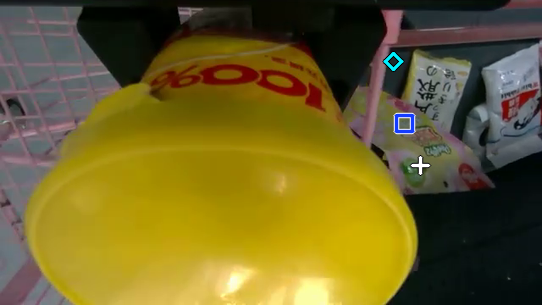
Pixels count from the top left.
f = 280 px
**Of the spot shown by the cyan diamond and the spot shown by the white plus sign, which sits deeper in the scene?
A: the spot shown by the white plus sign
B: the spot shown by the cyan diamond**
B: the spot shown by the cyan diamond

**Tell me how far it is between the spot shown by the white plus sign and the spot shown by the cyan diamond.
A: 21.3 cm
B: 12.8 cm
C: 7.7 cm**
A: 21.3 cm

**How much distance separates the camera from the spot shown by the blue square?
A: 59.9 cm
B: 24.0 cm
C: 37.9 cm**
C: 37.9 cm

